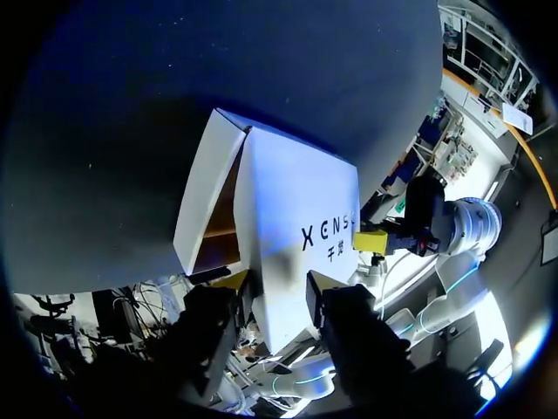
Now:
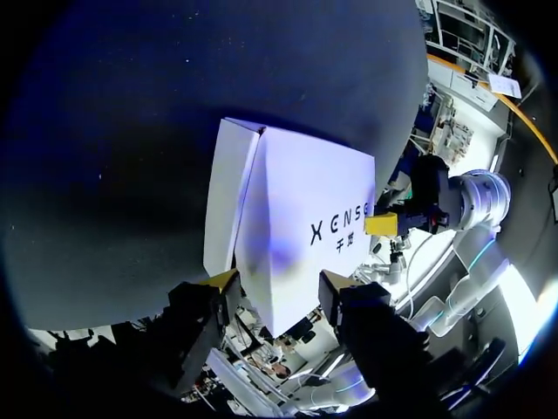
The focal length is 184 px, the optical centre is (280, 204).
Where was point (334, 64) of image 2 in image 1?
[333, 68]
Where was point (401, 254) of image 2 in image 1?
[383, 258]
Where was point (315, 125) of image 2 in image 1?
[303, 125]
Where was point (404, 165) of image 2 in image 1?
[403, 172]
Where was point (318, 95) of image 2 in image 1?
[311, 97]
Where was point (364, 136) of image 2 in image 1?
[356, 142]
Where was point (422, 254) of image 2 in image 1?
[403, 264]
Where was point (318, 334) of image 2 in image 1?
hidden
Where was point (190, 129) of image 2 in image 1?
[177, 120]
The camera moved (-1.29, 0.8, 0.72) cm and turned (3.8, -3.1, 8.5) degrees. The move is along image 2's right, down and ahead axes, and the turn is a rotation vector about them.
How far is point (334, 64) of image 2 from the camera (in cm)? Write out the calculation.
In image 1: (333, 68)
Lens distortion: too large to triangulate
Depth by eye ≈ 13.2 cm
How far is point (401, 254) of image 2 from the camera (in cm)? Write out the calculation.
In image 1: (383, 258)
Lens distortion: too large to triangulate
Depth by eye ≈ 121.7 cm
